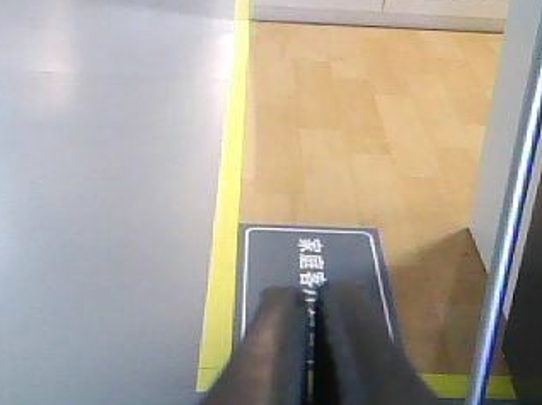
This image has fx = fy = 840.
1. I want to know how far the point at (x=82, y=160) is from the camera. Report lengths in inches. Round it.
~76 in
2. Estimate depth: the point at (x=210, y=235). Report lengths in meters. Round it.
~1.71 m
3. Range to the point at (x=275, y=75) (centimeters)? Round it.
~258 cm
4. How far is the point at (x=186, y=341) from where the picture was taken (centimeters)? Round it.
~145 cm
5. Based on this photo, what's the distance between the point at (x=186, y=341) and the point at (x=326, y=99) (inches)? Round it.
~47 in
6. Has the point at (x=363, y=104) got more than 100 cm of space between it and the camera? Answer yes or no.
yes
